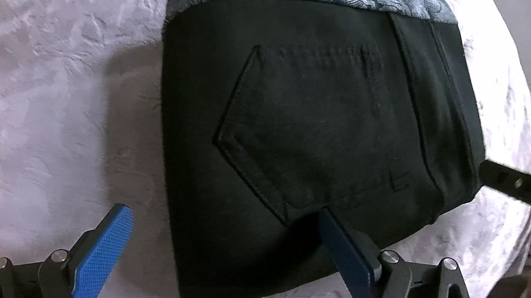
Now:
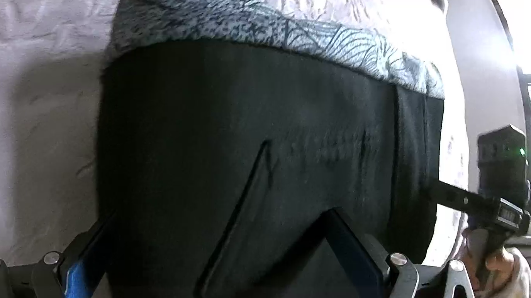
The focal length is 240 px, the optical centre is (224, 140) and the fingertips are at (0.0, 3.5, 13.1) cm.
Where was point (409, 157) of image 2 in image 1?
[424, 73]
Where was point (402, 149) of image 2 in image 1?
[412, 65]
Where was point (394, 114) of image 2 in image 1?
[394, 36]
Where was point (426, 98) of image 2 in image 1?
[432, 23]
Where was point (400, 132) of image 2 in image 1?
[405, 50]
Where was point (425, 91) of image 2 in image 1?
[429, 16]
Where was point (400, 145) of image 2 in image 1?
[409, 61]
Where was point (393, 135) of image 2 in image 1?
[398, 53]
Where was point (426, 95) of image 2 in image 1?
[430, 20]
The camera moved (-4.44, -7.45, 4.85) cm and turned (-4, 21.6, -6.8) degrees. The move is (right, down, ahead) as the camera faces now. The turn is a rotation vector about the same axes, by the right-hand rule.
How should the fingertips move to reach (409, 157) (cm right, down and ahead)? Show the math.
Match in image 1: (424, 73)
Lens distortion: too large to triangulate
Depth: about 16.4 cm
Right of the camera: about 16.2 cm
Down from the camera: about 1.5 cm
Offset = (right, down, depth) - fingertips = (16.2, 1.5, 16.4) - (0.0, 3.5, 13.1) = (16.2, -2.0, 3.3) cm
Between the fingers? no
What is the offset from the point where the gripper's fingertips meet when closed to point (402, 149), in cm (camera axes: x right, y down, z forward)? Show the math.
Match in image 1: (412, 65)
Lens distortion: too large to triangulate
Depth: about 16.2 cm
Right of the camera: about 15.1 cm
Down from the camera: about 0.8 cm
Offset = (right, down, depth) - fingertips = (15.1, 0.8, 16.2) - (0.0, 3.5, 13.1) = (15.1, -2.7, 3.1) cm
Between the fingers? no
